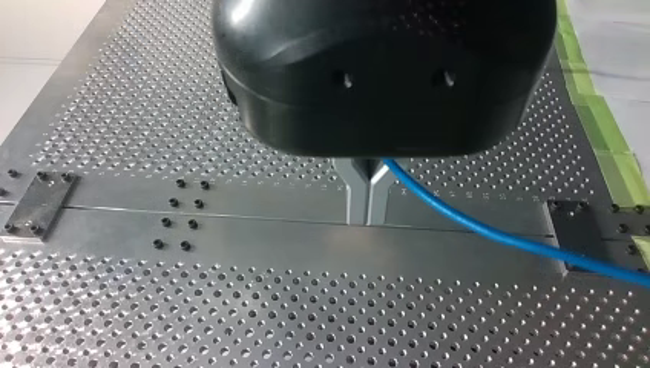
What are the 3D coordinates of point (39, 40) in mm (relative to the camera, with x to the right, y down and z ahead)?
(-1121, -608, 1794)

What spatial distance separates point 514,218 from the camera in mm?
552

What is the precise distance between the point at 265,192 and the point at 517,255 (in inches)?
11.82

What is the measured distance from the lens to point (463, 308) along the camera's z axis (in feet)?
1.563

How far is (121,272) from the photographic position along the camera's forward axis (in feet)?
1.636

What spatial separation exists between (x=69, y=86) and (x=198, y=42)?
209 millimetres

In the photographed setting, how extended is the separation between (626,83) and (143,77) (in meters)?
0.746

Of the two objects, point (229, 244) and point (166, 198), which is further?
point (166, 198)

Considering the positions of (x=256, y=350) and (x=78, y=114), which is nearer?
(x=256, y=350)

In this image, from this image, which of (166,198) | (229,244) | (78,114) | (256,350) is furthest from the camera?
(78,114)

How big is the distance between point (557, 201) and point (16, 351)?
60.0 cm

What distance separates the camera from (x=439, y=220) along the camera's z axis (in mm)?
548

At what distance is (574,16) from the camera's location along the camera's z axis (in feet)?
2.787

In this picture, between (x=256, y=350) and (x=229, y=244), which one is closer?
(x=256, y=350)

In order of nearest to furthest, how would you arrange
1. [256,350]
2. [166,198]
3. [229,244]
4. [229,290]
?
1. [256,350]
2. [229,290]
3. [229,244]
4. [166,198]

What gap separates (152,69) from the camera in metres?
0.728

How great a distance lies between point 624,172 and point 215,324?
0.535 meters

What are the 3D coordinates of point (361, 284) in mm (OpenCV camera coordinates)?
(32, 91, 493)

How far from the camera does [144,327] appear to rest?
0.461 metres

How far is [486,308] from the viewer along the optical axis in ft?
1.564

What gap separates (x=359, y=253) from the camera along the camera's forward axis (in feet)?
1.696

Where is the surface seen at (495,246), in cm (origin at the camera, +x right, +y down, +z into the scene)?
(18.7, 5.4, 52.6)

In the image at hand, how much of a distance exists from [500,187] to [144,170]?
448 millimetres
